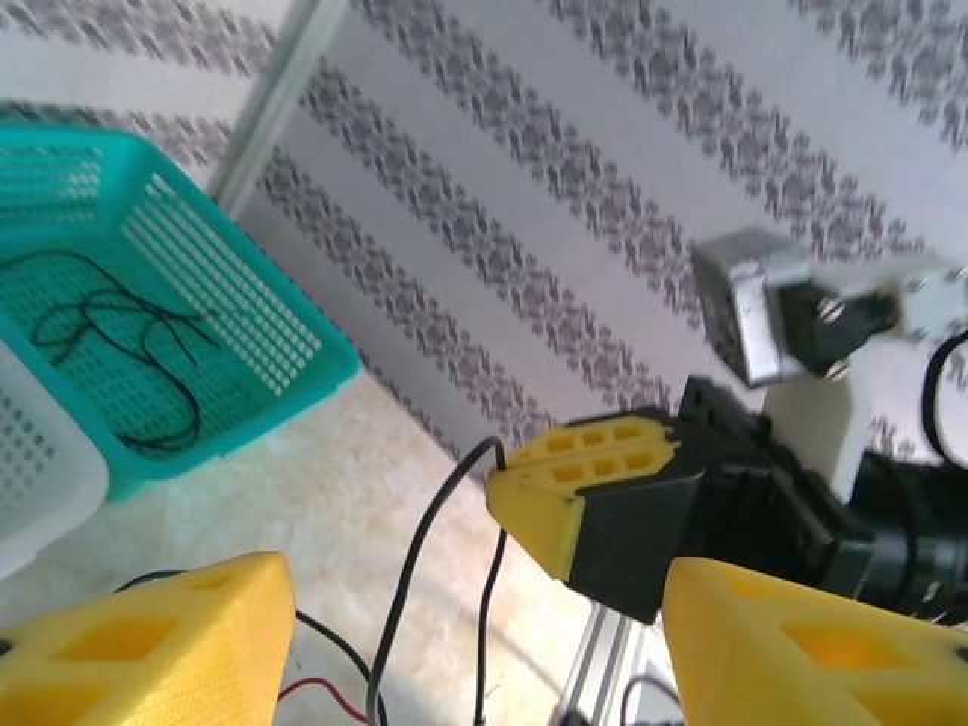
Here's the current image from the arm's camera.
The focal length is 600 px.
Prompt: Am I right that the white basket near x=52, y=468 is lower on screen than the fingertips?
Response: No.

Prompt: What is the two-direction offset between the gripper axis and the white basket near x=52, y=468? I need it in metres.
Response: You'd move 0.254 m left and 0.136 m down.

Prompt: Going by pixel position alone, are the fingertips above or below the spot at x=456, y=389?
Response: In the photo, the fingertips are below the spot at x=456, y=389.

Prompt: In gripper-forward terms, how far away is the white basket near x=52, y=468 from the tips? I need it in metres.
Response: 0.218 m more.

